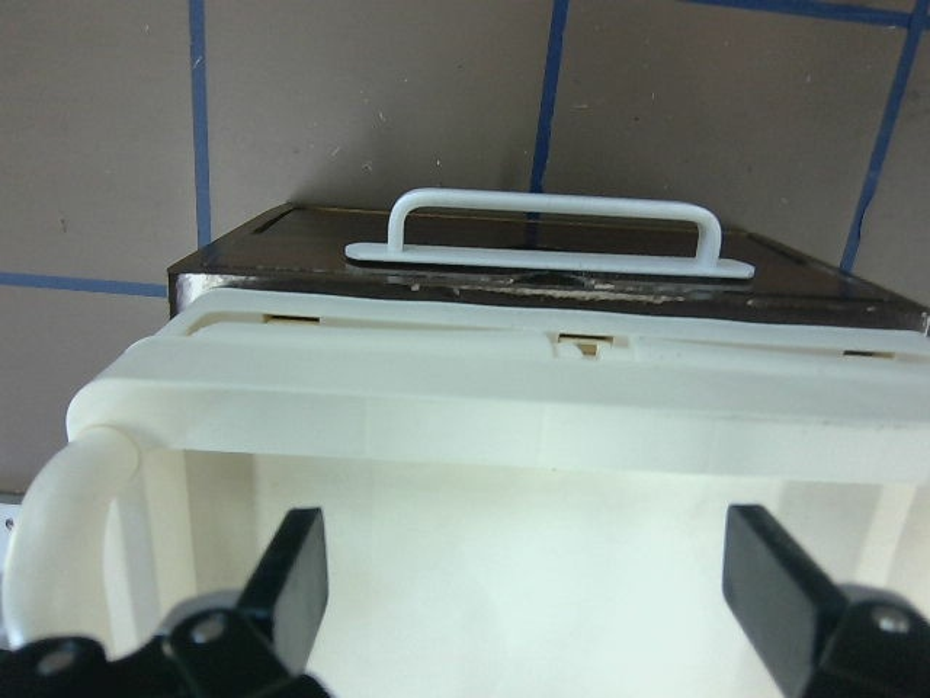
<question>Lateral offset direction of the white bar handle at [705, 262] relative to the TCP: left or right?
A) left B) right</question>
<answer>B</answer>
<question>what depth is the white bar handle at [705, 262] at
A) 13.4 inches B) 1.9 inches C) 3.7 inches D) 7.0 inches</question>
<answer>A</answer>
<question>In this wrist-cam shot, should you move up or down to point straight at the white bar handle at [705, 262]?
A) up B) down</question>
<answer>A</answer>
